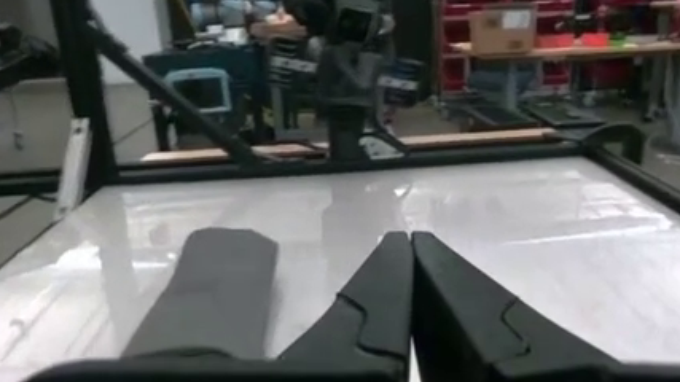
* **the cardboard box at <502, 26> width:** 0.33 meters
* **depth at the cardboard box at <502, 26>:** 2.63 meters
